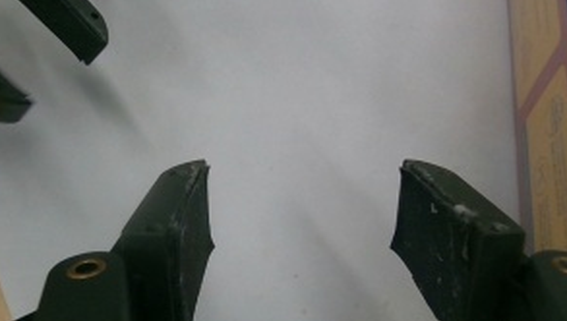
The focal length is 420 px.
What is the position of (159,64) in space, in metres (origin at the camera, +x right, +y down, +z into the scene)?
(-0.065, -0.050, 0.221)

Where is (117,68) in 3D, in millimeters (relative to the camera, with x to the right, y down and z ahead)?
(-88, -49, 225)

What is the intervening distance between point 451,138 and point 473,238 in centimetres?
11.2

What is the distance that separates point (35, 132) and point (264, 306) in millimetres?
148

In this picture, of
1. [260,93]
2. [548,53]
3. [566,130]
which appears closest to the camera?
[566,130]

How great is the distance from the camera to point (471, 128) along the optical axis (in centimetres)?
17.8

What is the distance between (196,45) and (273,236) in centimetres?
11.6

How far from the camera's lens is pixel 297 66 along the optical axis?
207 millimetres

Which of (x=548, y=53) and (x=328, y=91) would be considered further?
(x=328, y=91)

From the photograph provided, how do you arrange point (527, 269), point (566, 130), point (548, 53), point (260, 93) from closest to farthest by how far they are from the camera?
1. point (527, 269)
2. point (566, 130)
3. point (548, 53)
4. point (260, 93)

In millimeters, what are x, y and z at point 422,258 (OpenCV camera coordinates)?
(31, 22, 94)

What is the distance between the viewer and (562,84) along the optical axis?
133 mm

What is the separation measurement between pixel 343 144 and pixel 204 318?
3.57 inches

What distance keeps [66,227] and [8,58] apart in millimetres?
123

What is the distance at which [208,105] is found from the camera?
8.01 inches

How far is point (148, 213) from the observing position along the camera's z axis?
0.078m

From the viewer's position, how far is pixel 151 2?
247 millimetres

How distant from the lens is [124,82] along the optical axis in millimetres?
219

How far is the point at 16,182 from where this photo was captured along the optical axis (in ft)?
0.647

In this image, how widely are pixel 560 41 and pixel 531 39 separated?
0.031m

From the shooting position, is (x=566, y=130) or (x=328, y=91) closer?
(x=566, y=130)

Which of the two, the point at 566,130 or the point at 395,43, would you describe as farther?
the point at 395,43

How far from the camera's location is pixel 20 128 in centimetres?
21.4
